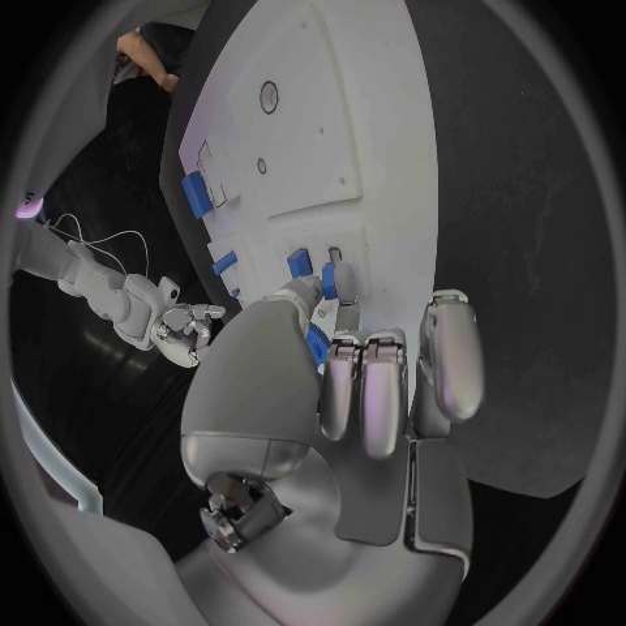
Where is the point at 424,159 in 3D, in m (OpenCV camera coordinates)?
(0.062, -0.071, 0.075)

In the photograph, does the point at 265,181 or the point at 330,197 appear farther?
the point at 265,181

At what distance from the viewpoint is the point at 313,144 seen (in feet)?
0.333

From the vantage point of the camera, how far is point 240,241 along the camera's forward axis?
0.228m

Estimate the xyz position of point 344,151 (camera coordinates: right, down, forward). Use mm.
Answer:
(18, -83, 94)

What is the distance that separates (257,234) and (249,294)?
107mm

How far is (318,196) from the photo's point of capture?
12.3cm

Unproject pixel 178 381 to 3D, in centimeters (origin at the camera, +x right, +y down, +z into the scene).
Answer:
(-99.4, 38.7, 99.8)

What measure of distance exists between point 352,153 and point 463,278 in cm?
10.1

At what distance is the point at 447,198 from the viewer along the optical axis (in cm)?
8.0

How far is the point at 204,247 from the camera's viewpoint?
15.04 inches

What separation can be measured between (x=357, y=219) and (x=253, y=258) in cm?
17.2

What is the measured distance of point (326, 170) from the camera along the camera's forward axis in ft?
0.355

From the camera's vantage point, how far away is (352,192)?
0.107m

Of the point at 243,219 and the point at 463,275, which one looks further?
the point at 243,219

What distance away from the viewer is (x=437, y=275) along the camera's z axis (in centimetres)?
10.9

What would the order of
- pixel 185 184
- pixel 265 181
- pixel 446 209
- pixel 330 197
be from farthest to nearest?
pixel 185 184 > pixel 265 181 > pixel 330 197 > pixel 446 209

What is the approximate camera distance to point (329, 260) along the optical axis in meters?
0.151

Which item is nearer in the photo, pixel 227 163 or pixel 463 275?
pixel 463 275

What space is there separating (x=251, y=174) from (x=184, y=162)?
0.749ft

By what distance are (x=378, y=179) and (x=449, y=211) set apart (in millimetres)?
48

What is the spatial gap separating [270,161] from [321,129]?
5.7 centimetres

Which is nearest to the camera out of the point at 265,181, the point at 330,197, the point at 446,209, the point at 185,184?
the point at 446,209
